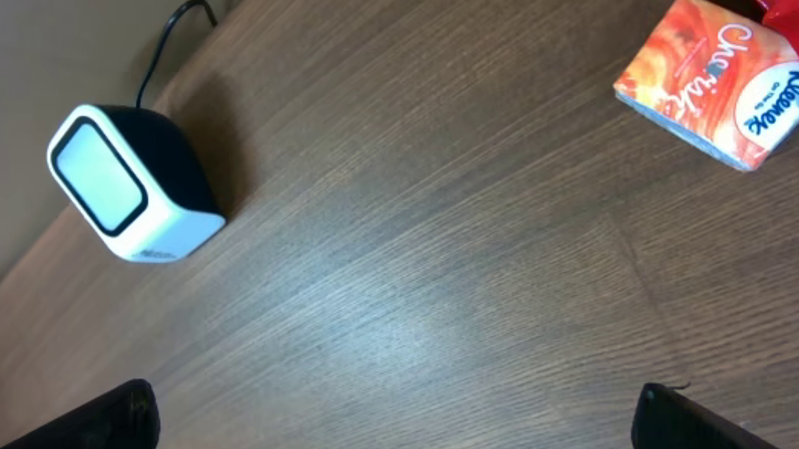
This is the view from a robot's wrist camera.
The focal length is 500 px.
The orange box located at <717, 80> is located 21.0 centimetres from the end effector's fingertips.
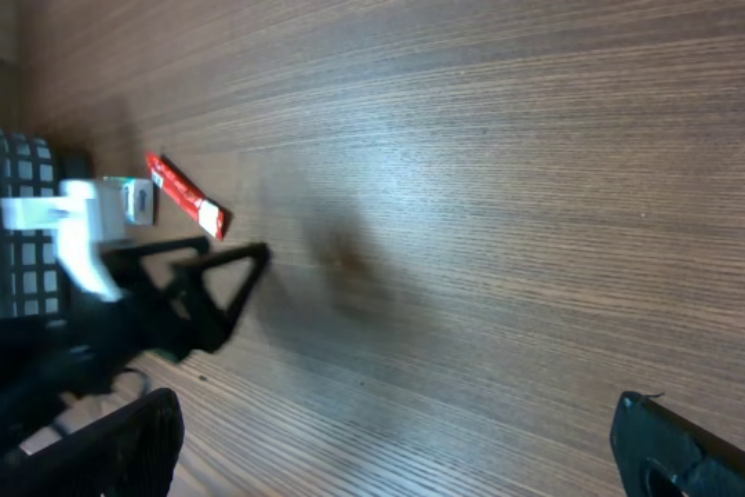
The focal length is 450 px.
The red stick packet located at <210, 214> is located 41.0 centimetres from the end effector's fingertips.
